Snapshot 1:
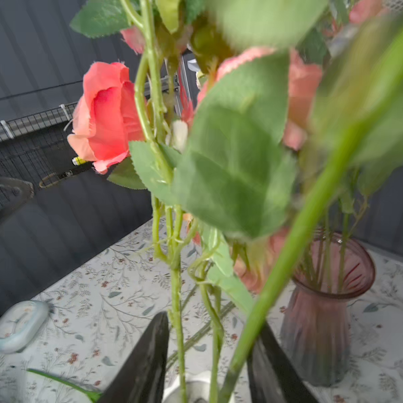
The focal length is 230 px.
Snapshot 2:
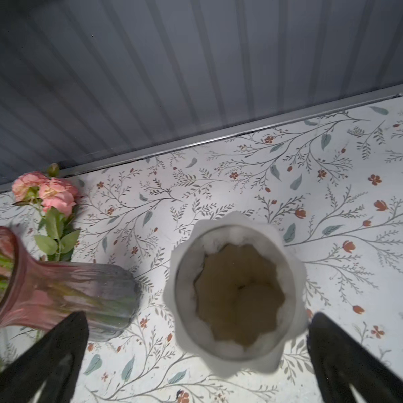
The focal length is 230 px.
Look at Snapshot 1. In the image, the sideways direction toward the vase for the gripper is right.
